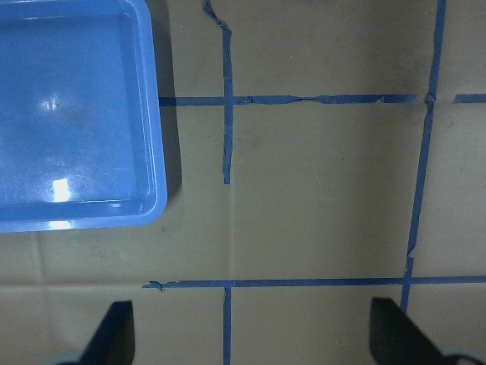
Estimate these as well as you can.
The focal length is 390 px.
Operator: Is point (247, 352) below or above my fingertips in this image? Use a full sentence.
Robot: Point (247, 352) appears below the fingertips in the image.
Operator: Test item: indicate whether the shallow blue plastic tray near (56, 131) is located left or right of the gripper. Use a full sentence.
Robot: To line up with the shallow blue plastic tray near (56, 131), the gripper must shift left.
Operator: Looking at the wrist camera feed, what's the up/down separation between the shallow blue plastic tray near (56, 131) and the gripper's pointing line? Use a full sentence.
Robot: On the wrist cam picture, the shallow blue plastic tray near (56, 131) is away from where the fingers aim, vertically, by 6.6 cm up.
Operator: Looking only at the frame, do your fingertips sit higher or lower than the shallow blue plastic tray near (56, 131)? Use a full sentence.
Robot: The fingertips are lower in the frame.
